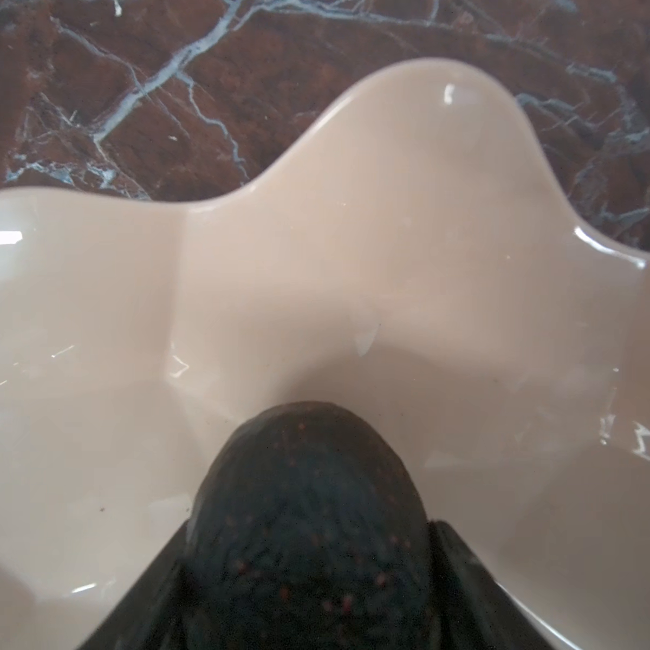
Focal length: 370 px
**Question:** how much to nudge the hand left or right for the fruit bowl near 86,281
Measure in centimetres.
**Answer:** 5.1 centimetres left

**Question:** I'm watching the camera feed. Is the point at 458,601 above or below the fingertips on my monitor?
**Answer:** below

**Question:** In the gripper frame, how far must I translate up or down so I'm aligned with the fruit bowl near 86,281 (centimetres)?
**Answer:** 5.8 centimetres up

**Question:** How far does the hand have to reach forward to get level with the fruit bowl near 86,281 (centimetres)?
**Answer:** 2.0 centimetres

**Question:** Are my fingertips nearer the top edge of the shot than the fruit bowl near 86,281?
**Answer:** no

